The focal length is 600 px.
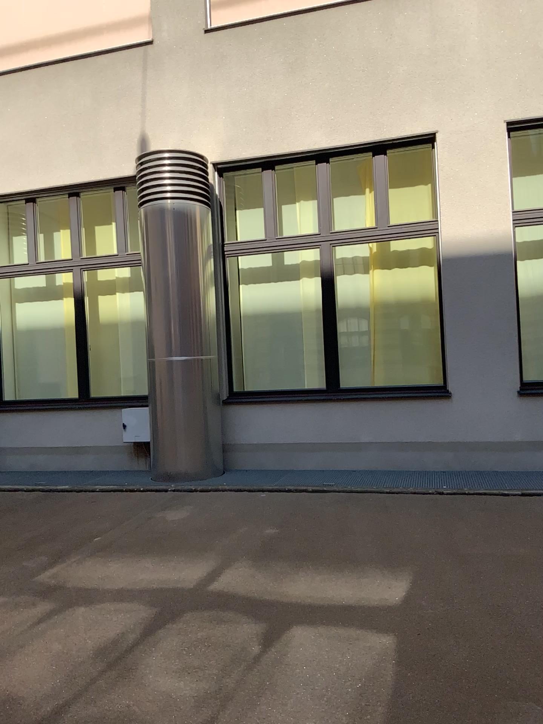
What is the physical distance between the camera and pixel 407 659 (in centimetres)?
270

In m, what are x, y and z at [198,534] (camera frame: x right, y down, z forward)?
(-0.57, 1.34, 4.62)

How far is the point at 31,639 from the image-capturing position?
3.07 metres

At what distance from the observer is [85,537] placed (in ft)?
15.5

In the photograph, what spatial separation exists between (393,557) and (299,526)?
97cm

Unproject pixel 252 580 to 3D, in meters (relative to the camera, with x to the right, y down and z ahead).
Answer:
(-0.13, 1.35, 3.68)

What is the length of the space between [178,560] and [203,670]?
4.77 feet

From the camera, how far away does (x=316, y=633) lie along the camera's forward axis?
9.74 ft

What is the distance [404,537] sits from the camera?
14.2 ft

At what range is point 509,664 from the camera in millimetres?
2619

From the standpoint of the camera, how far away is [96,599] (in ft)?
11.6

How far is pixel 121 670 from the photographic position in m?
2.71

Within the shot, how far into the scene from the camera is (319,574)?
3.73 meters

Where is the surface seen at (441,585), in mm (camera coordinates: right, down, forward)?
(970, 1298, 3467)
